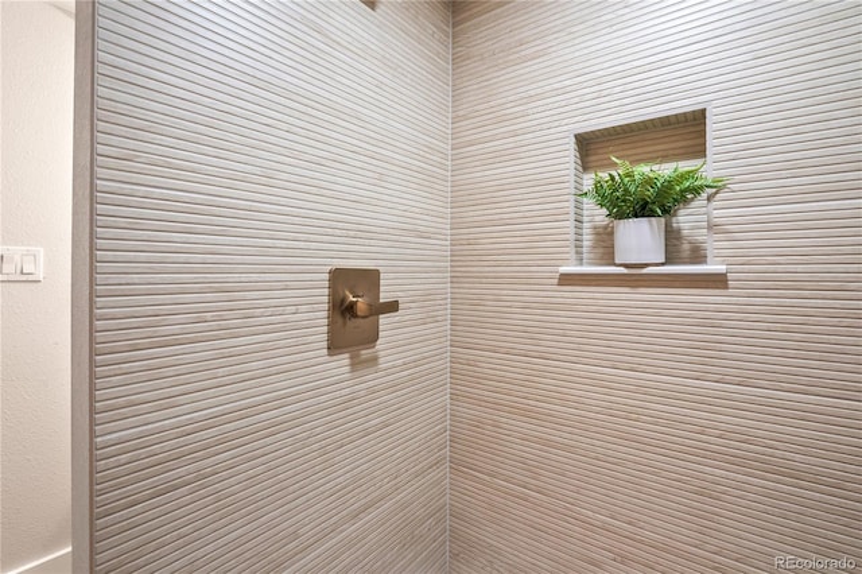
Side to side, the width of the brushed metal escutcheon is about 15 cm.
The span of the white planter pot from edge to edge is 12 cm.
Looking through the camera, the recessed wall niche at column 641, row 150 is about 112 cm away.
